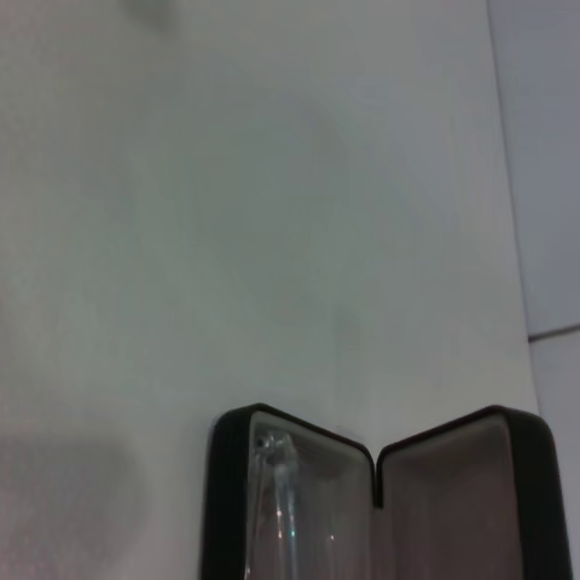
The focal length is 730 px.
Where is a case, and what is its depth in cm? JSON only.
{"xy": [458, 502], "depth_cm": 20.3}
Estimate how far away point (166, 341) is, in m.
0.194
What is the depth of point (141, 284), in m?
0.192
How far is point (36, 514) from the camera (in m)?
0.153
